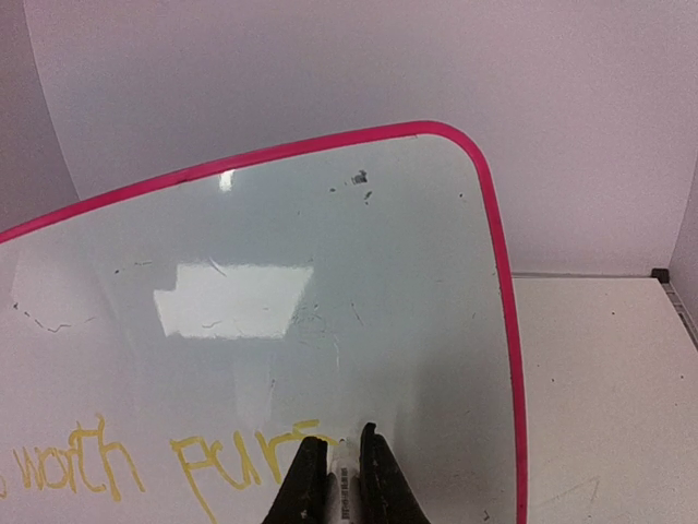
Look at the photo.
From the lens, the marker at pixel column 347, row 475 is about 8.0 centimetres away.
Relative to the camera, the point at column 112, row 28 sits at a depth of 48.2 centimetres.
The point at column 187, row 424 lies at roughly 14.3 centimetres from the camera.
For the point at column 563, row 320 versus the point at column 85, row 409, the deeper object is the point at column 563, row 320.
